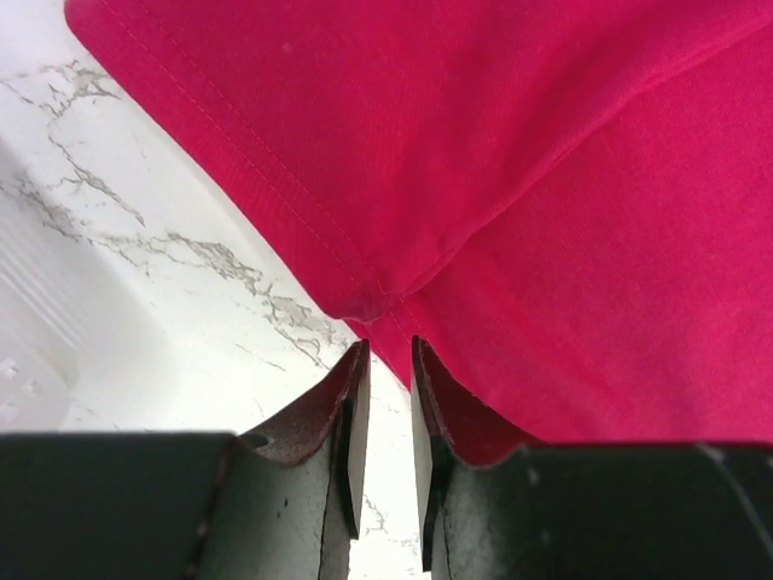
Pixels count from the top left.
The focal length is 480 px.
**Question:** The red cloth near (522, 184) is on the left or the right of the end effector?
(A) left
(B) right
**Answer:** B

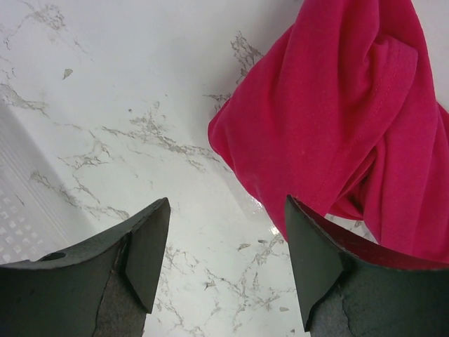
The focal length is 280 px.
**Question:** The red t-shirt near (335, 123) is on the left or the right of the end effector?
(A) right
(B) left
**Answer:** A

